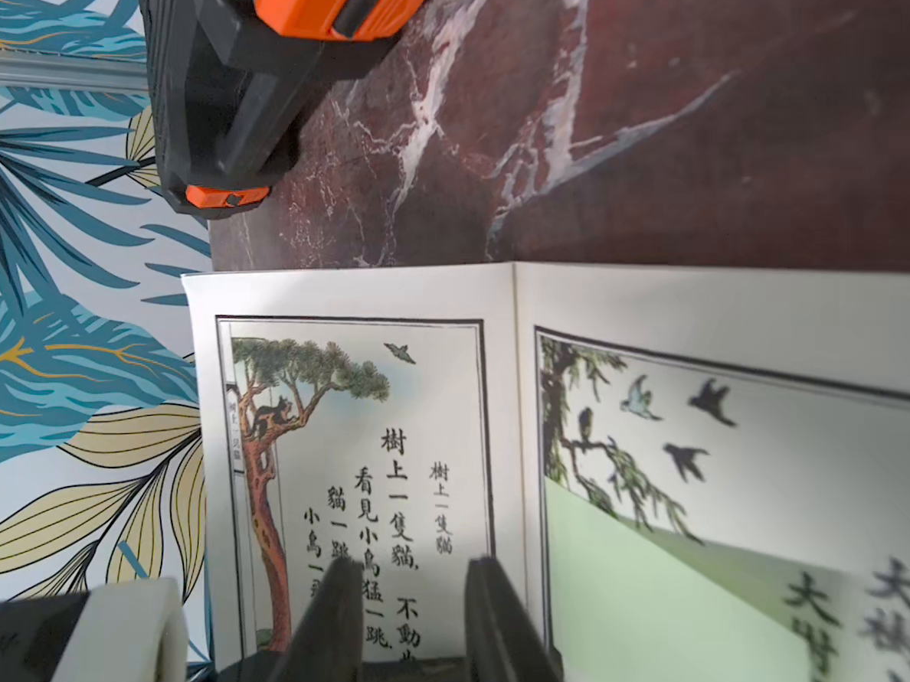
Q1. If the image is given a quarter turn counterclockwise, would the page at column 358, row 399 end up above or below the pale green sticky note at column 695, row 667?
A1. below

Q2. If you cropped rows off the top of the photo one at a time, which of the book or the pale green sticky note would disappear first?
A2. the book

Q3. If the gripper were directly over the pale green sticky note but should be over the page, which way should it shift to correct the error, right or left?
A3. left

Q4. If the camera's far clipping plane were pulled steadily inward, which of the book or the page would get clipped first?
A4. the page

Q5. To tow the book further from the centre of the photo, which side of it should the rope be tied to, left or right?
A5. right

